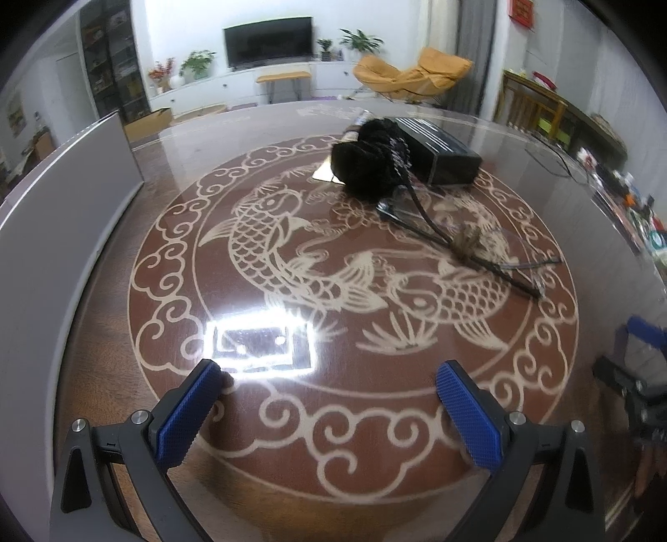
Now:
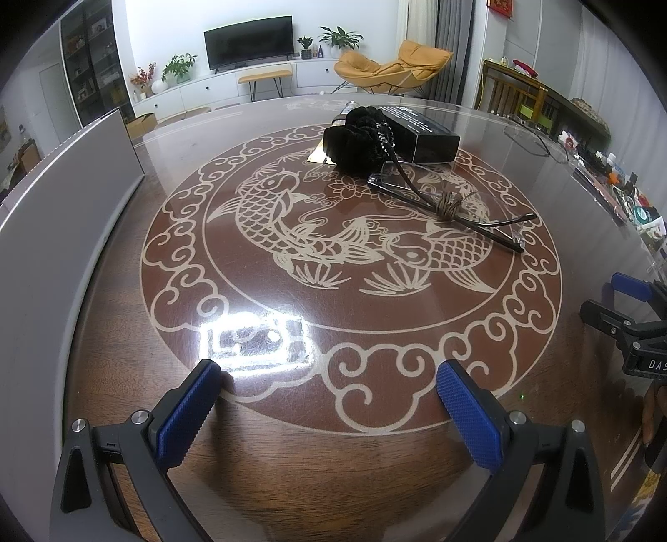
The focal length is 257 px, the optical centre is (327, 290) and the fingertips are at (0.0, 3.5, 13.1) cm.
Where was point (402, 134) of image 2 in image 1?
[419, 151]
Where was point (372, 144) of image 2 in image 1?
[384, 164]
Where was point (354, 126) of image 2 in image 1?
[366, 142]
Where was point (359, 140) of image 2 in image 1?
[371, 160]
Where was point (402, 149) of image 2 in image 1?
[418, 168]
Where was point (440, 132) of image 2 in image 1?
[460, 152]
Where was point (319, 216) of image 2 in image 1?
[320, 248]
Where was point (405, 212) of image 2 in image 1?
[416, 247]
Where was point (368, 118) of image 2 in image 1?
[383, 132]
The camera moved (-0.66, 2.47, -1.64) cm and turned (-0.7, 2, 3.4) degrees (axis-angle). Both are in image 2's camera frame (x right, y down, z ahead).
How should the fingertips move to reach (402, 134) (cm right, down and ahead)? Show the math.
Match in image 1: (419, 151)
Lens distortion: too large to triangulate
Estimated depth ~ 21.0 cm
Right of the camera ~ 7.3 cm
Down from the camera ~ -15.3 cm
From the fingertips = (right, down, depth) - fingertips = (7.3, -15.3, 21.0) - (0.0, 3.5, 13.1) = (7.3, -18.8, 7.9) cm
Would closing now pinch that exact spot? no
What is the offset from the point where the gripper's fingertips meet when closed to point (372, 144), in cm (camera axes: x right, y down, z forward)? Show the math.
Match in image 1: (384, 164)
Lens distortion: too large to triangulate
Estimated depth ~ 18.4 cm
Right of the camera ~ 3.6 cm
Down from the camera ~ -12.0 cm
From the fingertips = (right, down, depth) - fingertips = (3.6, -12.0, 18.4) - (0.0, 3.5, 13.1) = (3.6, -15.5, 5.3) cm
Would closing now pinch that exact spot? no
